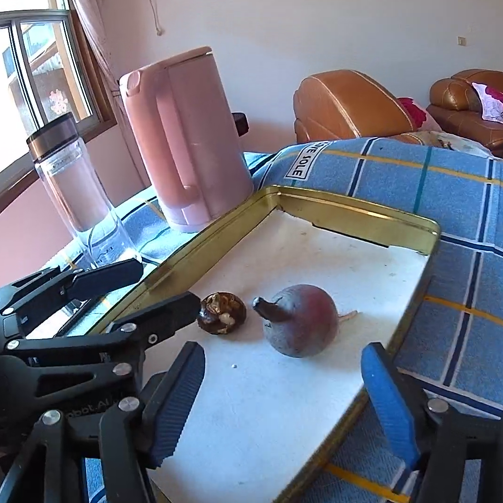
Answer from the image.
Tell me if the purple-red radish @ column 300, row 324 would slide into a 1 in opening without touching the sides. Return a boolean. False
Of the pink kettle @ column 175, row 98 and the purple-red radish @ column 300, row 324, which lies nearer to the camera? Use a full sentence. Looking at the pink kettle @ column 175, row 98 and the purple-red radish @ column 300, row 324, the camera sits closer to the purple-red radish.
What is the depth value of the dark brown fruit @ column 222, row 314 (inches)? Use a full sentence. In this image, the depth of the dark brown fruit @ column 222, row 314 is roughly 8.8 in.
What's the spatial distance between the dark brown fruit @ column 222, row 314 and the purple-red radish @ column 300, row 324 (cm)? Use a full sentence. The actual distance between the dark brown fruit @ column 222, row 314 and the purple-red radish @ column 300, row 324 is close to 7.3 cm.
